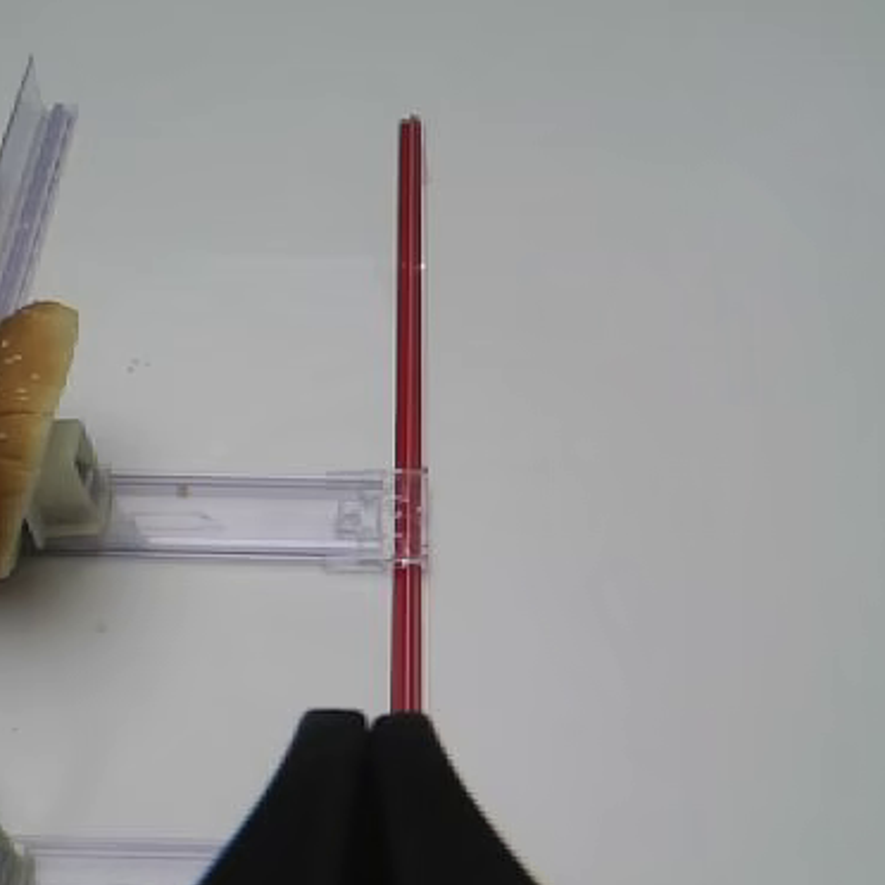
the red strip near (408,398) offset from the fingertips along pointing direction: 0.326 meters
the red strip near (408,398) left or right of hand: right
